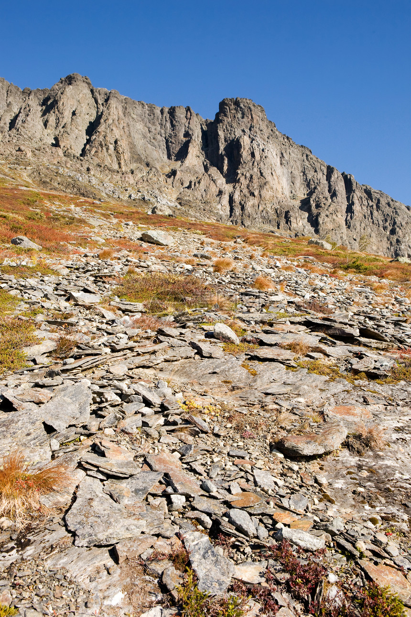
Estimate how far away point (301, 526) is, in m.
3.99
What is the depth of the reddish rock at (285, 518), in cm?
409.0
